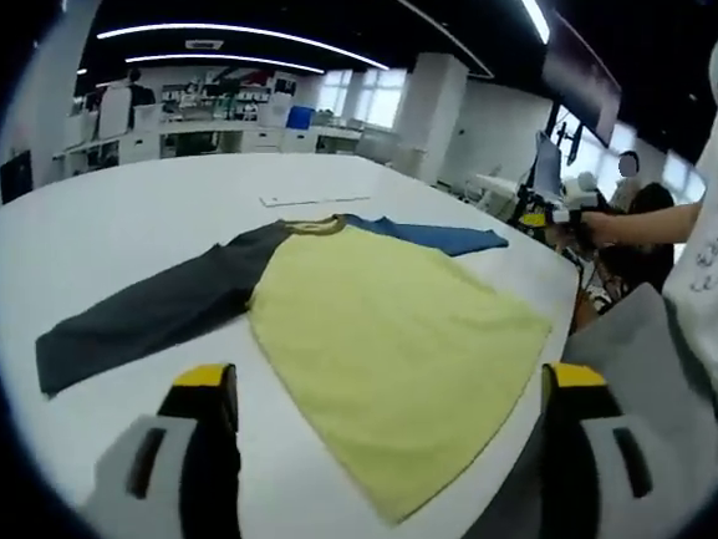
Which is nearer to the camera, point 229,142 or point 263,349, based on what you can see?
point 263,349

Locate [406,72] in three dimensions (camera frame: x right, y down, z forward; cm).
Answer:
(95.7, -445.0, 465.9)

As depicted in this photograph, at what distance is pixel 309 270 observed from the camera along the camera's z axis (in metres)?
0.356

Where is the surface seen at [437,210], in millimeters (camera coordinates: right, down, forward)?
(233, -175, 746)

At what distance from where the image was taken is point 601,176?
2859 millimetres

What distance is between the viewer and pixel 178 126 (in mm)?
1749

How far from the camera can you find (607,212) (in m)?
0.335

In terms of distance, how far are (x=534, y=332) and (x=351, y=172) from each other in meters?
0.838

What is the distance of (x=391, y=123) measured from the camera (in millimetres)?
5196

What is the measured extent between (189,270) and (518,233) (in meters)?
0.914

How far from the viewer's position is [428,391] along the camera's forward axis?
226mm

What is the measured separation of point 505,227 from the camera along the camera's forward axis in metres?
0.802

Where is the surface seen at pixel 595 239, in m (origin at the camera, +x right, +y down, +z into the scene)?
(0.457, -0.053, 0.353)

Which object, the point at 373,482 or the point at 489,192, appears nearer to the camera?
the point at 373,482

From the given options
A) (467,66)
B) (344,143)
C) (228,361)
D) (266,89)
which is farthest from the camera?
(266,89)

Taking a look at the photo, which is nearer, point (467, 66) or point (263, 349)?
point (263, 349)

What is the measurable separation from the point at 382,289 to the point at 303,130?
250.3 centimetres

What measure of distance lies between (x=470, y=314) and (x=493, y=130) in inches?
210.11

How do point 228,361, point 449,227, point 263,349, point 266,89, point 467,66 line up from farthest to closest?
point 266,89 → point 467,66 → point 449,227 → point 263,349 → point 228,361

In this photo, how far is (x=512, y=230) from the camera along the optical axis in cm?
77.3

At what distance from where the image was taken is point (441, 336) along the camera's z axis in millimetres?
294

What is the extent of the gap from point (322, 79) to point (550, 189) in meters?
7.471

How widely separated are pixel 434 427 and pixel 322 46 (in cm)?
625.3
